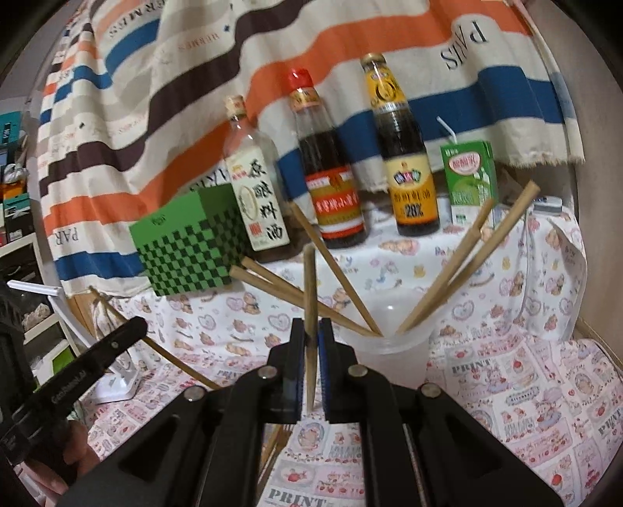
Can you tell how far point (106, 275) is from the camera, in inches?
15 in
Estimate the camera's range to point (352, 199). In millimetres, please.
292 mm
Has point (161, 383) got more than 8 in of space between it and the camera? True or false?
True
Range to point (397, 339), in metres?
0.18 m
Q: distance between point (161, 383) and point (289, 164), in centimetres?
43 cm
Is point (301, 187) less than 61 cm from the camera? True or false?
True
